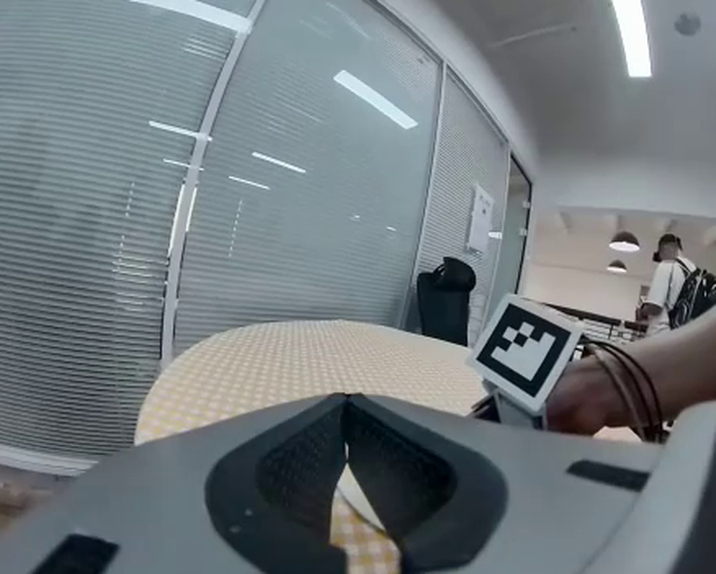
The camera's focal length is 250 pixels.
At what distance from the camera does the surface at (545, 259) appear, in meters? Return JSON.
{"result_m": 2.89}

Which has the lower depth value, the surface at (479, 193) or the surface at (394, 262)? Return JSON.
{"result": "surface at (394, 262)"}

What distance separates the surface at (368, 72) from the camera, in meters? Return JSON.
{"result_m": 0.93}

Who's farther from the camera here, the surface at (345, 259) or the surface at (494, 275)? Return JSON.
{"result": "surface at (494, 275)"}

